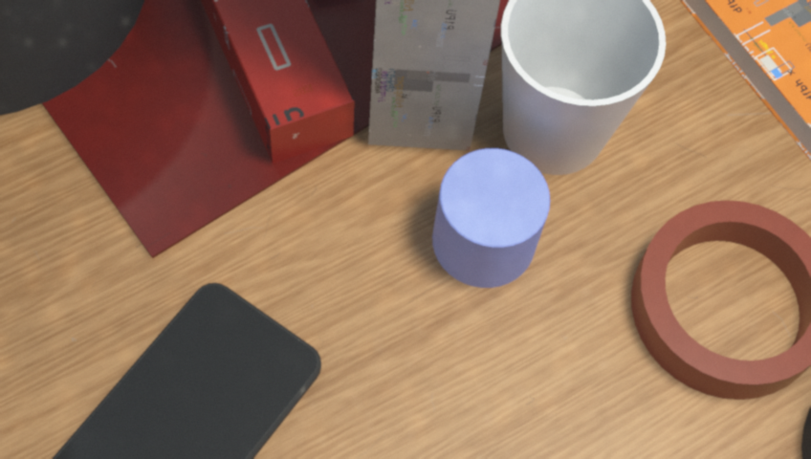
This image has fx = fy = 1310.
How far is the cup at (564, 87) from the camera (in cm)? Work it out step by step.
Actual size ≈ 7.2 cm
Edge pixels: (503, 87), (646, 87)
Apparent size = 646 - 503 = 143 px
Depth = focal length * actual size / apparent size = 1310 * 7.2 / 143 = 66.0 cm
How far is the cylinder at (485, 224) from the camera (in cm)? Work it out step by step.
Actual size ≈ 7.2 cm
Edge pixels: (466, 283), (510, 151)
Apparent size = sqrt((510 - 466)^2 + (283 - 151)^2) = 139 px
Depth = focal length * actual size / apparent size = 1310 * 7.2 / 139 = 67.9 cm
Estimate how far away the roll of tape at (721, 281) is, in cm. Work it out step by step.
Actual size ≈ 10.3 cm
Edge pixels: (721, 201), (721, 398)
Apparent size = 398 - 201 = 197 px
Depth = focal length * actual size / apparent size = 1310 * 10.3 / 197 = 68.5 cm
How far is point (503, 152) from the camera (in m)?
0.66
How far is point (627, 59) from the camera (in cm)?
68.0
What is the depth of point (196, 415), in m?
0.64
